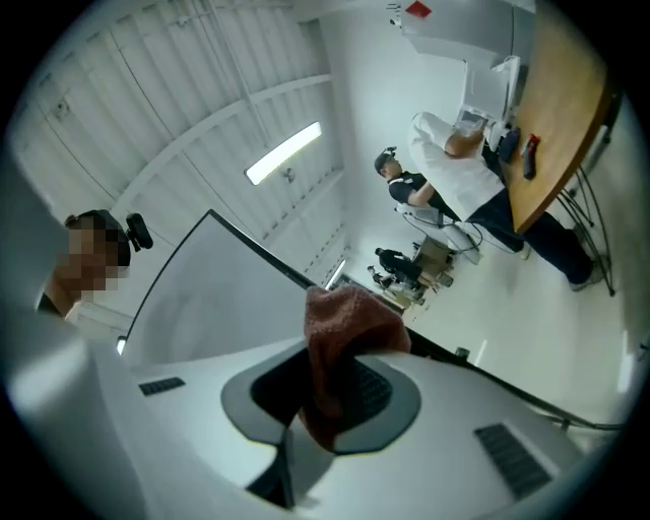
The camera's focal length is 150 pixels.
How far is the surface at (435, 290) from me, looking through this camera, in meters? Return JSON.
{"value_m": 2.72}

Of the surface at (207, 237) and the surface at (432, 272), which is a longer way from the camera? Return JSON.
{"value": "surface at (432, 272)"}

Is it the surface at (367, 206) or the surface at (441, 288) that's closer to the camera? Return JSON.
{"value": "surface at (441, 288)"}

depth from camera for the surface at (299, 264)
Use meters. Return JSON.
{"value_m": 3.51}

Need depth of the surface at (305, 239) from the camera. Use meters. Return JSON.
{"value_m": 3.22}

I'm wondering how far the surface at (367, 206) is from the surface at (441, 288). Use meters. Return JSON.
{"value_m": 2.28}

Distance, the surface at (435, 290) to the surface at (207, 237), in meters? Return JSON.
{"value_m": 3.63}

